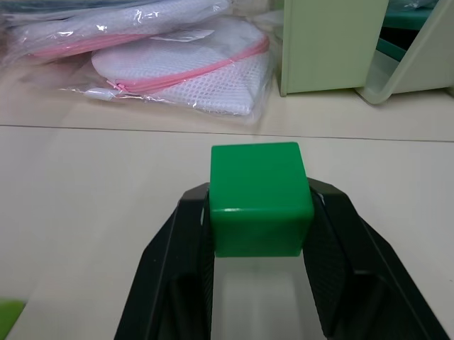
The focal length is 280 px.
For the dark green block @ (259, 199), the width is 2.7 cm.
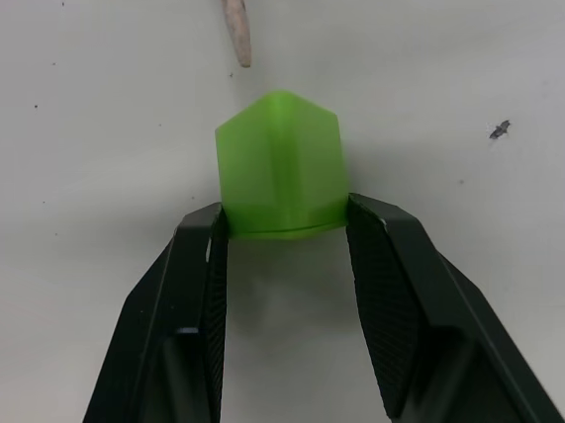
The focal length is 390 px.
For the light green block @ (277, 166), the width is 3.0 cm.
